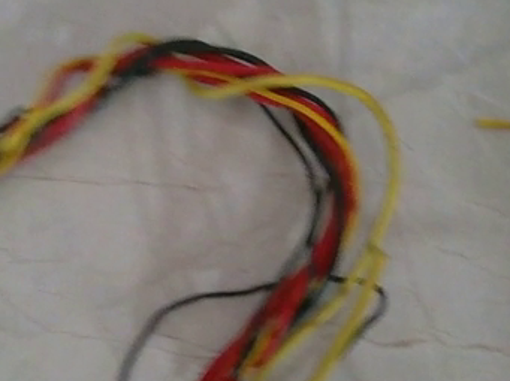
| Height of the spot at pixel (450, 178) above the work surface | 0.0 cm |
